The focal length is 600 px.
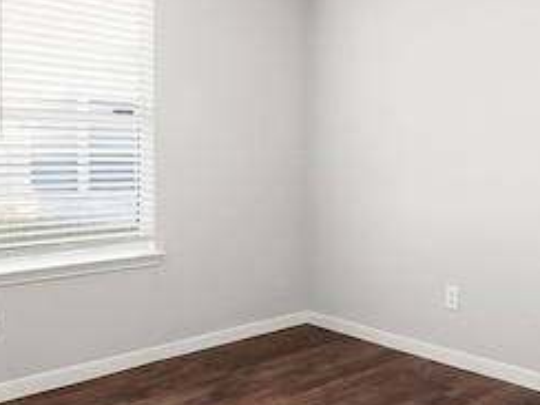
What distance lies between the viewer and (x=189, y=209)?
3.64m

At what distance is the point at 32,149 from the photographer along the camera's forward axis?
10.0 ft

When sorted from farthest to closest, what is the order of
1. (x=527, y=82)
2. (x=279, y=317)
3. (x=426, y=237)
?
(x=279, y=317) → (x=426, y=237) → (x=527, y=82)

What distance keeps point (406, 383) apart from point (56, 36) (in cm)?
252

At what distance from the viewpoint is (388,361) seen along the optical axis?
3444mm

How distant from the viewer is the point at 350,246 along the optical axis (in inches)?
156

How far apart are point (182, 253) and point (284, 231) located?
0.80m

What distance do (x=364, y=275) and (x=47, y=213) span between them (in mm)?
1931

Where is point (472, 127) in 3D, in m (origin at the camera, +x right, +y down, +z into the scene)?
(1.12, -0.42, 3.20)

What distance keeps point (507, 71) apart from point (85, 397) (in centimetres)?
266

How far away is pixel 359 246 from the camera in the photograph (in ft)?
12.8

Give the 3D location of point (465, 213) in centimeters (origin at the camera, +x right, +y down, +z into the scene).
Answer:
(109, 5, 326)

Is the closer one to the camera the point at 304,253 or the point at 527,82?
the point at 527,82

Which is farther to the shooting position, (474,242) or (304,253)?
(304,253)

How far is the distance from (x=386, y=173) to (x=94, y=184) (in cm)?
171

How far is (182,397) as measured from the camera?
2.99m

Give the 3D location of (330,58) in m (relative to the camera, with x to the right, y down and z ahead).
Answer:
(0.43, -0.98, 3.99)

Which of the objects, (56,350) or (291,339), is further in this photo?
(291,339)

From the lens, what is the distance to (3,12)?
292 centimetres

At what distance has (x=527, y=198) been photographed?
2.97m

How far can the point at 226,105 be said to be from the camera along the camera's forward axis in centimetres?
376

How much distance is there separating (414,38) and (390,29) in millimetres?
202

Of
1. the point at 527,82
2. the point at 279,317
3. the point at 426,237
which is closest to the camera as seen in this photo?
the point at 527,82
